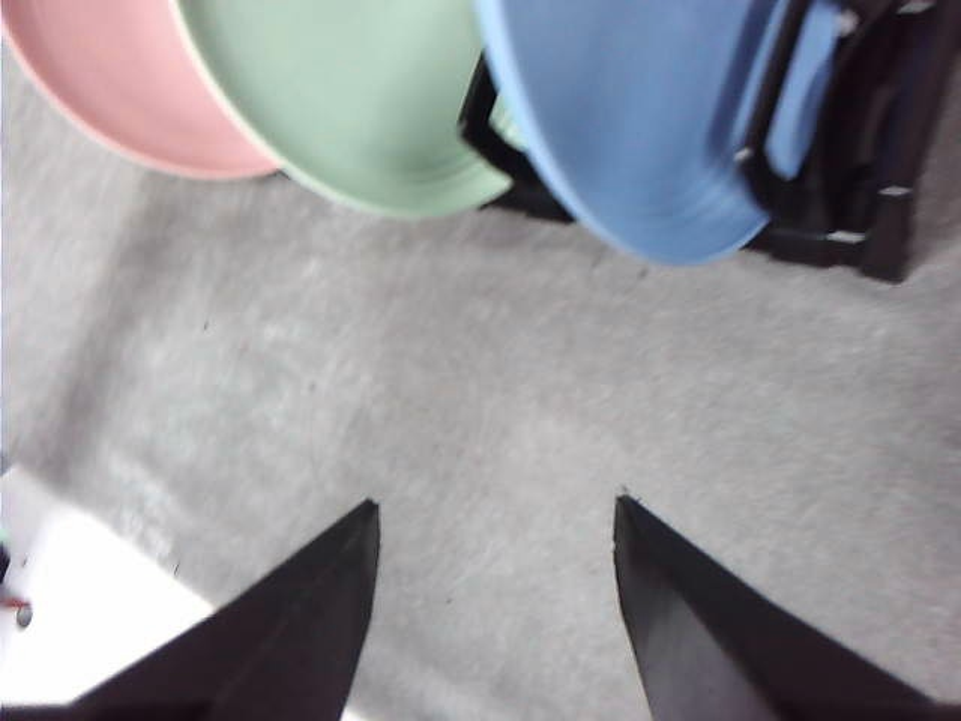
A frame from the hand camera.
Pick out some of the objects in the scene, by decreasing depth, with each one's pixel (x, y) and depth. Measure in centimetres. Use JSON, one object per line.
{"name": "white object", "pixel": [101, 604], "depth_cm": 44.2}
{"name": "pink plate", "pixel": [122, 71], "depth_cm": 39.9}
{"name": "green plate", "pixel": [359, 102], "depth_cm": 31.7}
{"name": "black dish rack", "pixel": [852, 200], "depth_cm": 26.6}
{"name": "blue plate", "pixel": [635, 114], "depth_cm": 23.8}

